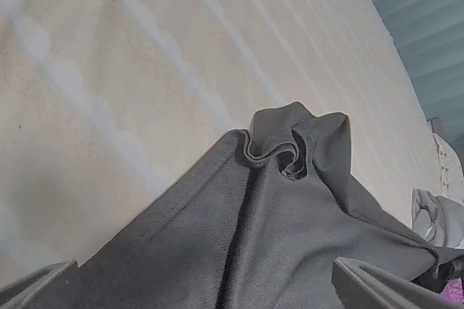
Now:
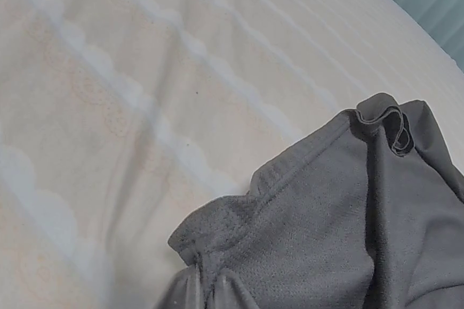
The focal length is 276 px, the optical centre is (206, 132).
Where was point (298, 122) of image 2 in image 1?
[163, 154]
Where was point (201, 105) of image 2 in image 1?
[22, 147]
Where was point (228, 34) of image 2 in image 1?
[94, 16]
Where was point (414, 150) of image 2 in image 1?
[312, 170]
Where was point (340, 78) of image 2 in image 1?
[246, 74]
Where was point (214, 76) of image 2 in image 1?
[50, 95]
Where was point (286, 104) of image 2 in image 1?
[152, 128]
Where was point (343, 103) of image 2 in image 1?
[238, 114]
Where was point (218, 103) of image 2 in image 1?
[47, 139]
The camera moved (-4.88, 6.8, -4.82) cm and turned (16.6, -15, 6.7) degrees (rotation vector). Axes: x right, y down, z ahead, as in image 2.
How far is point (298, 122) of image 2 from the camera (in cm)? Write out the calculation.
In image 1: (163, 154)
Lens distortion: small
With the camera's turn undone = (163, 154) rotated by (-16.6, 15, -6.7) degrees = (244, 240)
Disparity in y = 240 - 122 = 118 px
Pixels from centre = 240 - 132 = 108 px
Depth = (focal length · move down - pixels from centre · move ahead) / disparity = (276 · 6.8 - 108 · (-4.82)) / 118 = (1876.8 - (-520.56)) / 118 = 2397.36 / 118 = 20.3 cm
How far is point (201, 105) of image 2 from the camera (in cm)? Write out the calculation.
In image 1: (22, 147)
Lens distortion: too large to triangulate
Depth ≈ 17.4 cm
